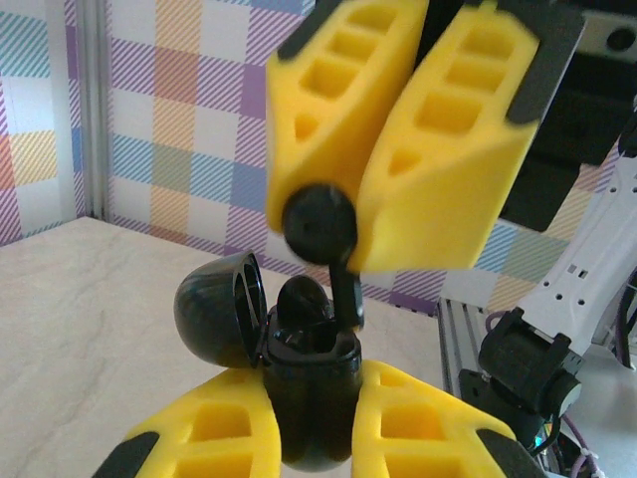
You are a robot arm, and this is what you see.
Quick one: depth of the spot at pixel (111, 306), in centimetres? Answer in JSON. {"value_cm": 53.7}
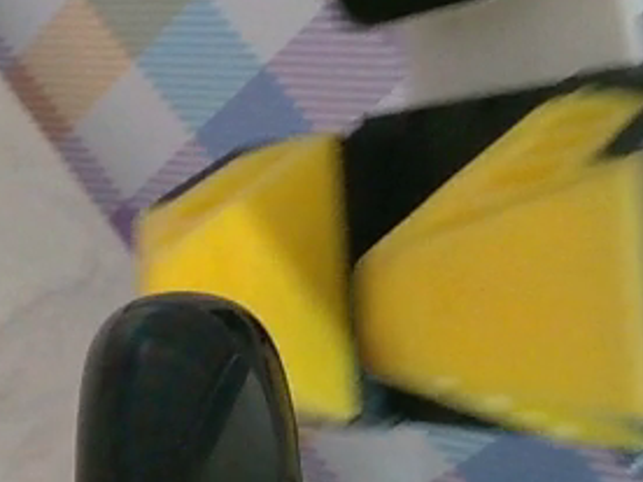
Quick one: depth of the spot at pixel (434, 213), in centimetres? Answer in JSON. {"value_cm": 12.3}
